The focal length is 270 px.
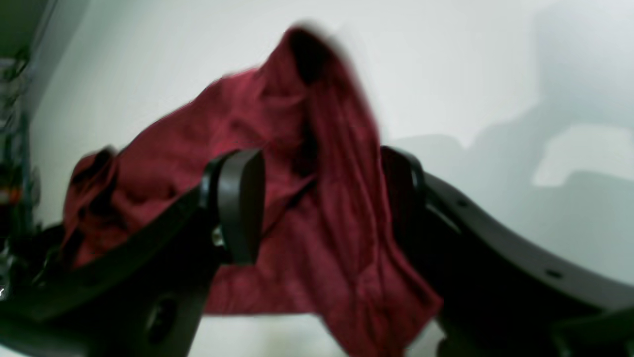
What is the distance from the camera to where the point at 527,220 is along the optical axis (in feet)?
0.430

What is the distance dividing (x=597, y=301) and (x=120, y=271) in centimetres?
8.8

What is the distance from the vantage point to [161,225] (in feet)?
0.236

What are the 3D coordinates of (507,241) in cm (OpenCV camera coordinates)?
(4.3, 1.4, 6.1)

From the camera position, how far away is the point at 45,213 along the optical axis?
0.543 meters

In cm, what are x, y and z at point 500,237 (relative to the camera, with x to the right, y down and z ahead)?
(4.2, 1.4, 6.2)

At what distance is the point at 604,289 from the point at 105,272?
9.5cm

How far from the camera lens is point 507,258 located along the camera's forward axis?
0.183 ft

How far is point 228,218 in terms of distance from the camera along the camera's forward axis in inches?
3.29

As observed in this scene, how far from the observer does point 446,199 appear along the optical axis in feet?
0.254

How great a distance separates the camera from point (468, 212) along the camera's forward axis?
7.2cm

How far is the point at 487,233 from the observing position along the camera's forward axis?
0.064 m

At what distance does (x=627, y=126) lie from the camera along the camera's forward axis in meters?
0.112

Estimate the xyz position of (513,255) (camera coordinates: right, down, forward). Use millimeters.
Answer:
(41, 16, 57)
